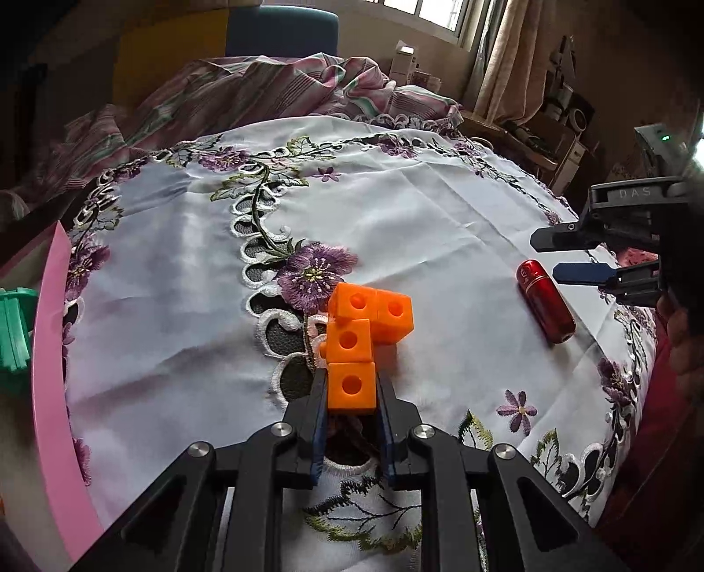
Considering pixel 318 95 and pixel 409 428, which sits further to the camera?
pixel 318 95

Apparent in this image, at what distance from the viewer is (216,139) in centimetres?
27.8

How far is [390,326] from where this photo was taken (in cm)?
12.7

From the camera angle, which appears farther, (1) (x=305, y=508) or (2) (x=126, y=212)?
(2) (x=126, y=212)

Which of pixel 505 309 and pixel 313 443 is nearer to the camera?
pixel 313 443

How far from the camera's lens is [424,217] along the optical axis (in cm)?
23.1

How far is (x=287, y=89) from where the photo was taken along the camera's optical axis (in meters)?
0.367

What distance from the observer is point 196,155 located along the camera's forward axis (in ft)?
0.823

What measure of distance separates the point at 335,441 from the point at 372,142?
373 mm

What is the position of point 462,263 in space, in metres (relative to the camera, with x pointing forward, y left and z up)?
(0.199, -0.089, 0.035)

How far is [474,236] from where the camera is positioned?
0.229 metres

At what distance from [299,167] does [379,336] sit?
0.207 metres

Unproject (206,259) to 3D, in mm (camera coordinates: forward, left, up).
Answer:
(157, 93, 32)

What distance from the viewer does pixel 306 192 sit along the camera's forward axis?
22.6cm

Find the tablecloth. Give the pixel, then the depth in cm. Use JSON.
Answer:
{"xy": [440, 211], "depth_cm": 24.5}

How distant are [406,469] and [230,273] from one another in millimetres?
141

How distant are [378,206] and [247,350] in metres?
0.169

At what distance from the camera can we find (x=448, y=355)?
14.3 centimetres
